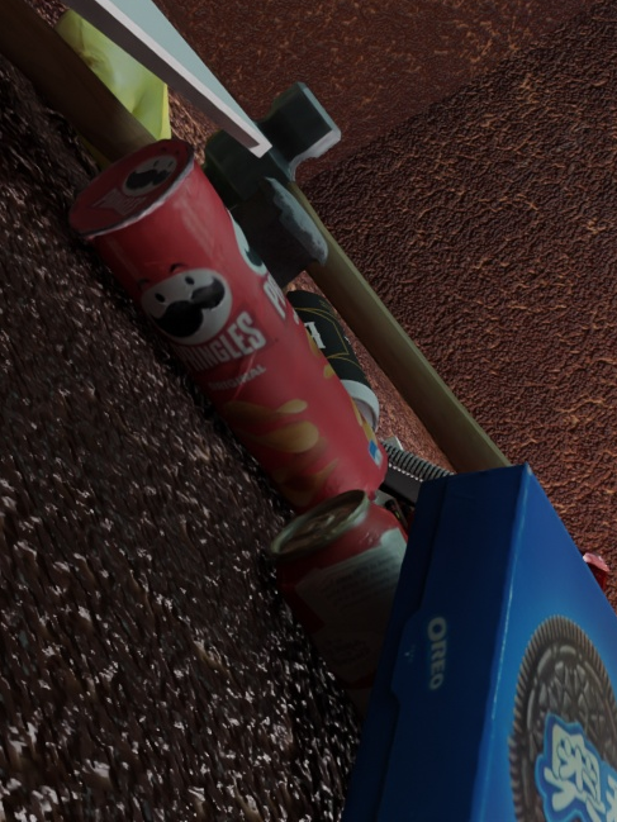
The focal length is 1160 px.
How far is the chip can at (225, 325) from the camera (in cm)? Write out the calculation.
Edge pixels: (116, 161), (330, 498)
Real size across the line of sight ≈ 21.8 cm
Size in the image = √((330 − 116)² + (498 − 161)²) = 399 px
Depth = focal length × real size / size in the image = 1160 × 21.8 / 399 = 63.4 cm
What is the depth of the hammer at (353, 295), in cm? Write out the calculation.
Edge pixels: (227, 134), (496, 467)
Real size across the line of sight ≈ 28.2 cm
Size in the image = √((496 − 227)² + (467 − 134)²) = 428 px
Depth = focal length × real size / size in the image = 1160 × 28.2 / 428 = 76.4 cm
